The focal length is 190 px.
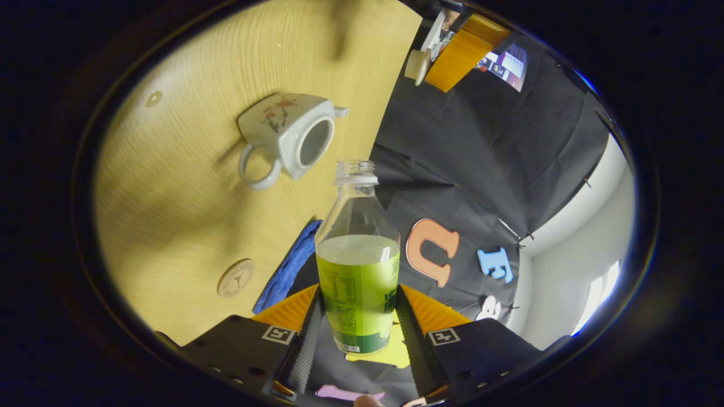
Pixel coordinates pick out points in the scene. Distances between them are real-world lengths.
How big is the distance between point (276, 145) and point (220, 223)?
13.6cm

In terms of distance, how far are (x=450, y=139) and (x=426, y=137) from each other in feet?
0.443

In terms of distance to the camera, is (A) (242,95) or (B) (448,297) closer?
(A) (242,95)

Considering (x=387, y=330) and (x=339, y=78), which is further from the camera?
(x=339, y=78)

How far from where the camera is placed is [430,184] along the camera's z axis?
1003mm

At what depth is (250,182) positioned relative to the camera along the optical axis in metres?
0.112

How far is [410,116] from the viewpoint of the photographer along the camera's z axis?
2.701 feet

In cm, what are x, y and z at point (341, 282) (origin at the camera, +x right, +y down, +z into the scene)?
(-1.3, 5.0, 9.9)

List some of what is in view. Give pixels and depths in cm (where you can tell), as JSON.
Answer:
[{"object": "white teapot", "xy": [288, 138], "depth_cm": 10.9}, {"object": "teapot lid", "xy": [417, 63]}, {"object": "green-labelled water bottle", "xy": [357, 282]}, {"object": "round coaster", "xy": [236, 278]}, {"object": "blue cloth", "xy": [288, 271]}]

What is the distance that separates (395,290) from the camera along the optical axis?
0.115 metres

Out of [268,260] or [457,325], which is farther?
[268,260]

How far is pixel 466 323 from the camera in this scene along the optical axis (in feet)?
0.200

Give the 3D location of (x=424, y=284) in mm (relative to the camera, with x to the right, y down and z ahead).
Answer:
(265, 381, 701)

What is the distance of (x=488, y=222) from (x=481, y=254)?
0.988 ft

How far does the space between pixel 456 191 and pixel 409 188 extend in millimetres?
367

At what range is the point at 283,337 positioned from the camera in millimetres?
55

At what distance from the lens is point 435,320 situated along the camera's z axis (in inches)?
3.02

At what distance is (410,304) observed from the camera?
9.9 cm
